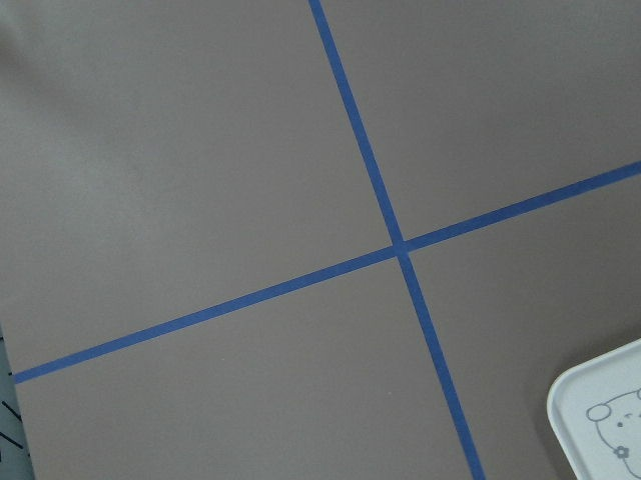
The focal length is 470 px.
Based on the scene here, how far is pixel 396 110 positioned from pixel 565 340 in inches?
9.41

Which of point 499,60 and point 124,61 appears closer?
point 499,60

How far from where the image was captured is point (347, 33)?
0.426m

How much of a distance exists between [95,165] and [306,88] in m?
0.214

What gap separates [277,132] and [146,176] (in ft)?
0.428

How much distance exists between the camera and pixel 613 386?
366mm

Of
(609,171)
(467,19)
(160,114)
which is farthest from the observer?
(160,114)

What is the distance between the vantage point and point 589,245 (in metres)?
0.380

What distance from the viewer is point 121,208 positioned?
436 millimetres

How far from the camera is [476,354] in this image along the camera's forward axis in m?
0.383

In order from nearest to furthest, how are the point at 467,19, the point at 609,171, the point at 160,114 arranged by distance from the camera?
the point at 609,171 < the point at 467,19 < the point at 160,114

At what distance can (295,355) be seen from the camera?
0.402 meters

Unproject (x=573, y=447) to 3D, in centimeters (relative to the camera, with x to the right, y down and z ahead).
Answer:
(19.9, 16.2, 36.5)

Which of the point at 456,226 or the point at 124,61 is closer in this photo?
the point at 456,226

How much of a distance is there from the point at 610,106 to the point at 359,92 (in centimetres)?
21.1

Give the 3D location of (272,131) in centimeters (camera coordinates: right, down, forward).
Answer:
(-4.4, -10.2, 42.5)

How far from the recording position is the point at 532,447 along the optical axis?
14.58 inches

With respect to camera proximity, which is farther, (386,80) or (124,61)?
(124,61)

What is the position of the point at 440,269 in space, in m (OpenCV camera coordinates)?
(0.101, 0.023, 0.394)

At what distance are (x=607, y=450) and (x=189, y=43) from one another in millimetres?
504

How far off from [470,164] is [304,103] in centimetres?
15.6

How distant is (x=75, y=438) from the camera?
42.1cm

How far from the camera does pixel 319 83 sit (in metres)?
0.424
